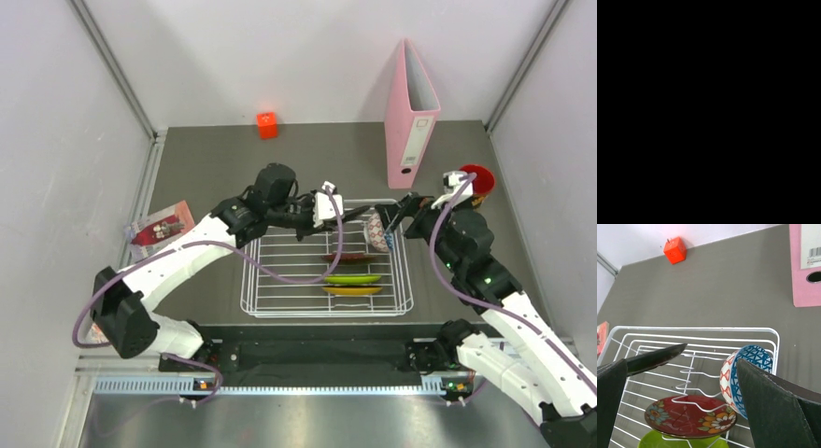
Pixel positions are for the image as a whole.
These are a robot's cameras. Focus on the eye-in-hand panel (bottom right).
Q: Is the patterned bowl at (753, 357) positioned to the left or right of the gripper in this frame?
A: right
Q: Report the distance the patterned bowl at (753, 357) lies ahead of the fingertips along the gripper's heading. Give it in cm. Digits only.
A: 9.2
